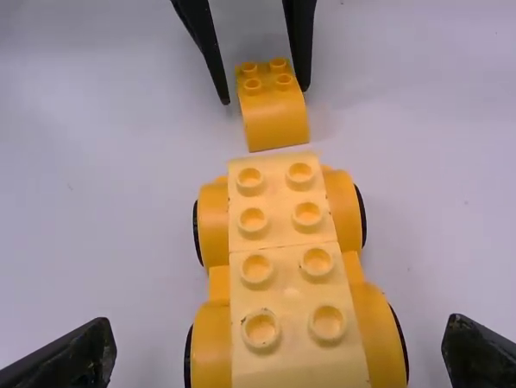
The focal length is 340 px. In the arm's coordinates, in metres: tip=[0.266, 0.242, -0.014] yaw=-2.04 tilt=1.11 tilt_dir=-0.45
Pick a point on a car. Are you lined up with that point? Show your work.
Car: at (285, 234)
Spot straight below the gripper: (279, 335)
Offset right in the picture ~ 0.003 m
Offset up in the picture ~ 0.025 m
Picture right, in the arm's axes = (cos(yaw), sin(yaw)) = (cos(-2.04), sin(-2.04)) = (-0.452, -0.892)
Picture up, in the arm's axes = (-sin(yaw), cos(yaw)) = (0.892, -0.452)
Move = offset right * picture right + offset up * picture up = 0.003 * (-0.452, -0.892) + 0.025 * (0.892, -0.452) = (0.021, -0.014) m
Goal = tip + move = (0.266, 0.242) + (0.021, -0.014) = (0.287, 0.228) m
Length of the move = sqrt(0.021**2 + (-0.014)**2) = 0.025 m
Lined up (within 0.02 m)? 0.025 >= 0.02, so no
